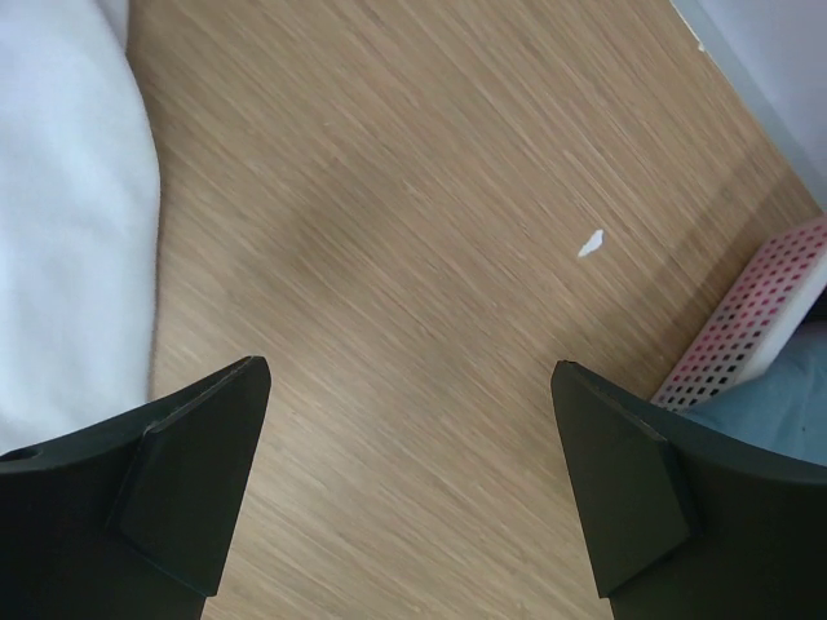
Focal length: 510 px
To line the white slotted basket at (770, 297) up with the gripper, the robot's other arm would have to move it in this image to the left.
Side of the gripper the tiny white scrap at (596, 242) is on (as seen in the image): right
